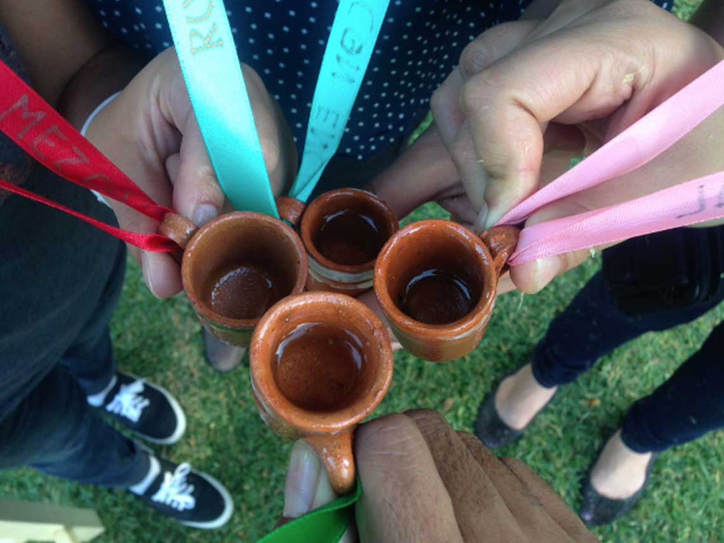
The z-distance from the camera to the black sneaker at 187,495 is 1778 mm.
Out of the surface at 155,408 and the surface at 721,77, closest to the camera is the surface at 721,77.
The direct distance between the black sneaker at 187,495 and the surface at 155,408 works out to 191 mm.
Measured in 3D, the distance from the surface at 721,77 to the surface at 540,50 is 210 mm.
